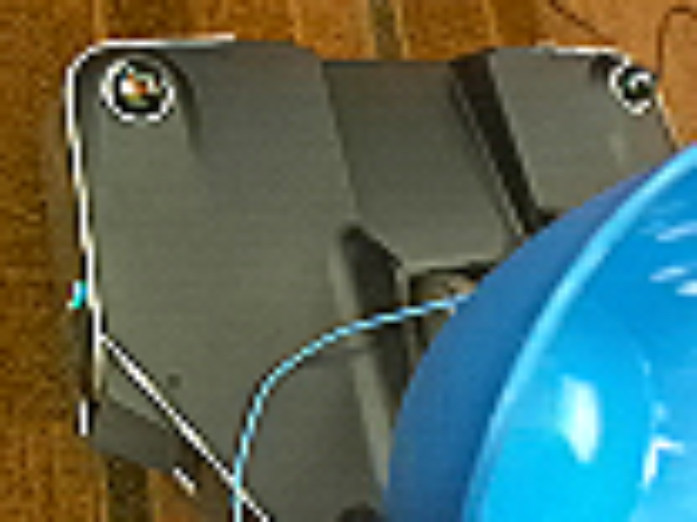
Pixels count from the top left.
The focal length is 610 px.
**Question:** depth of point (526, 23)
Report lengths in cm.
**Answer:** approximately 108.6cm

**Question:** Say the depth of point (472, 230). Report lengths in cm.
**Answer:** approximately 60.1cm

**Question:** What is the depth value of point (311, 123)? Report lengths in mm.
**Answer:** approximately 523mm

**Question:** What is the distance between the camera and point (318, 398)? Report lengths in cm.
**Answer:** approximately 44.5cm

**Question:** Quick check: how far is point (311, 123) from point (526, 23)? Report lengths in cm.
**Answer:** approximately 71.5cm

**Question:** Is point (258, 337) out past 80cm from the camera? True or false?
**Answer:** false

